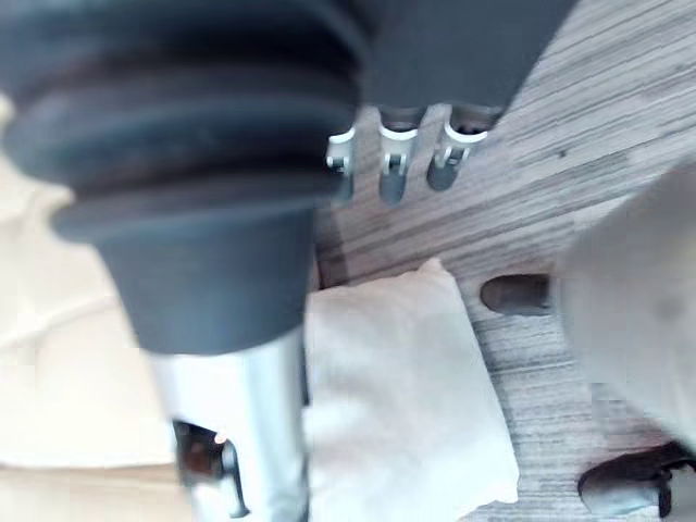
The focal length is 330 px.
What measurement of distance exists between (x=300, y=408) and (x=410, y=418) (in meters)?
0.31

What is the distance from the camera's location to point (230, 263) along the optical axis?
0.207ft

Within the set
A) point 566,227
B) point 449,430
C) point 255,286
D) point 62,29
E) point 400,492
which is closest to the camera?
point 62,29

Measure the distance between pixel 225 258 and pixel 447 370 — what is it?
41.8 cm

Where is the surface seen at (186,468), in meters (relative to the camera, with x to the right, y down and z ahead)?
(-0.035, 0.045, 0.075)

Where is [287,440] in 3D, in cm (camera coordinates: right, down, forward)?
(-1.3, 4.0, 7.9)

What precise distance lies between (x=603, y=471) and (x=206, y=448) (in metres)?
0.61

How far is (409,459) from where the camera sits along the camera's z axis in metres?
0.35

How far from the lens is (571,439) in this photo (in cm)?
49.1

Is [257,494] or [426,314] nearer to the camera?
[257,494]

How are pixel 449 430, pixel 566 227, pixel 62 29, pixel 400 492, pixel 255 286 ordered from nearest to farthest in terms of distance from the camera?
pixel 62 29 < pixel 255 286 < pixel 400 492 < pixel 449 430 < pixel 566 227

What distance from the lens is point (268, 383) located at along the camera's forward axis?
7.5 cm

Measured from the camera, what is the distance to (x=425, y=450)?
36.1 cm

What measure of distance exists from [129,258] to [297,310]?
0.04m

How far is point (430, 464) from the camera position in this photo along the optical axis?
36.1 centimetres

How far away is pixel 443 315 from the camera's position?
0.47 metres

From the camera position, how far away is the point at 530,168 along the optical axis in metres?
0.53

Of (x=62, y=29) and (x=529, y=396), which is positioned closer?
(x=62, y=29)

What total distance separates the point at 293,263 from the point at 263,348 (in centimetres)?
2.0

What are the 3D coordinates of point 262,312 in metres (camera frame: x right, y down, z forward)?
(-0.017, 0.008, 0.070)

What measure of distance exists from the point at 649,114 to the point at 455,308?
1.283ft

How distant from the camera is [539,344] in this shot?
1.695ft

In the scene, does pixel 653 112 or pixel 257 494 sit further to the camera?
pixel 653 112
